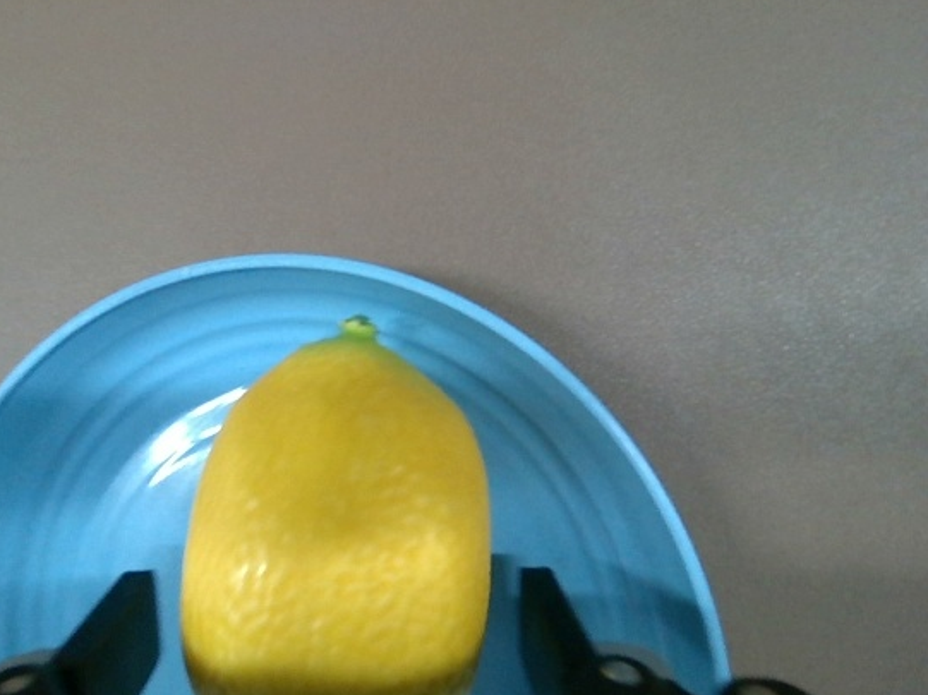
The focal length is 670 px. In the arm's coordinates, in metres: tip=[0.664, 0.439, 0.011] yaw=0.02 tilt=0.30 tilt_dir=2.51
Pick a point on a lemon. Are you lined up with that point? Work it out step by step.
Lemon: at (340, 534)
Going straight down, the gripper lands at: (339, 582)
Gap right in the image ≈ 0.015 m
Gap up in the image ≈ 0.024 m
Image right, in the arm's axes = (cos(yaw), sin(yaw)) = (cos(0.02), sin(0.02)) = (1.000, 0.020)
Image up, in the arm's axes = (-sin(yaw), cos(yaw)) = (-0.020, 1.000)
Move = gap right * image right + gap up * image up = 0.015 * (1.000, 0.020) + 0.024 * (-0.020, 1.000) = (0.015, 0.024) m
New position = tip + move = (0.664, 0.439) + (0.015, 0.024) = (0.679, 0.463) m
Distance to move = sqrt(0.015^2 + 0.024^2) = 0.028 m
Lined up (within 0.02 m)? 0.028 >= 0.02, so no
